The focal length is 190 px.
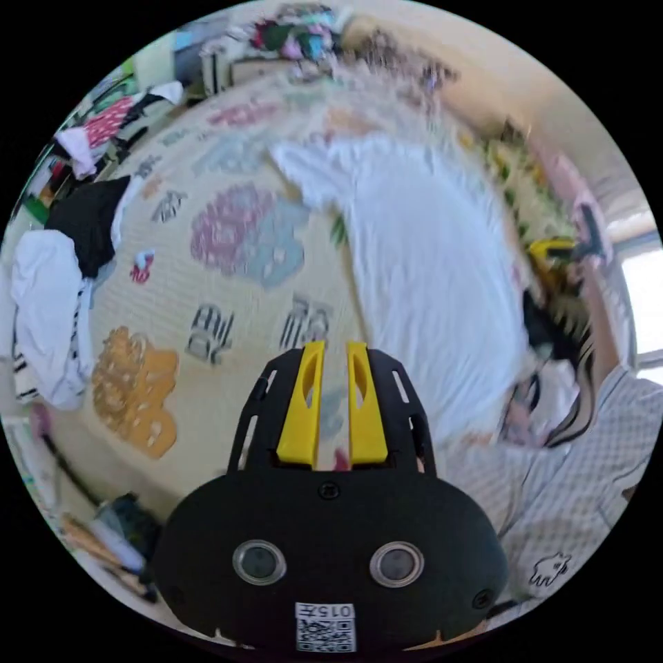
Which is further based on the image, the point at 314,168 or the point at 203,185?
the point at 314,168

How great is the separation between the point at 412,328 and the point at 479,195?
0.65 metres

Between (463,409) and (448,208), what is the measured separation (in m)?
0.48

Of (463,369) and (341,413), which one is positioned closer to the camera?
(341,413)

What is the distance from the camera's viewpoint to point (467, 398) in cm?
34.4

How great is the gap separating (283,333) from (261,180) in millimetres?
279

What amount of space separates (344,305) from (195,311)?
216mm

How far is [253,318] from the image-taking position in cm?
24.6

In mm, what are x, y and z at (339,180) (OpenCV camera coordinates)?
(8, -303, 302)

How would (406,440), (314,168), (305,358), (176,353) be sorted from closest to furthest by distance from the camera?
(406,440)
(305,358)
(176,353)
(314,168)

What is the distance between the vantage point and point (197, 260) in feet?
0.75

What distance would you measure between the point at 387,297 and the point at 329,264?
10.4cm

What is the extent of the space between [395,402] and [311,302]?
0.21 m

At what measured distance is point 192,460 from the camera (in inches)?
7.85

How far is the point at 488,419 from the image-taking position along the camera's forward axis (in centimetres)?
37.2

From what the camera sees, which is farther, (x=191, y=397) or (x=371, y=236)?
(x=371, y=236)

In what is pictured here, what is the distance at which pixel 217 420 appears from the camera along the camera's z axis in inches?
8.65

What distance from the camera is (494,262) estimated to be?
420 millimetres

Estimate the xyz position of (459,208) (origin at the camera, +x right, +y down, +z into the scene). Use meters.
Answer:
(0.339, -0.349, 0.392)

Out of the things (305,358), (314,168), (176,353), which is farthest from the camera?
(314,168)

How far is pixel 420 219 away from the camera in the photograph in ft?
1.11

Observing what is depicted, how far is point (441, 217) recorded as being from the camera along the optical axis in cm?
36.0

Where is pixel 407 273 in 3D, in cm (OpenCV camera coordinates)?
(12.5, -11.2, 31.4)
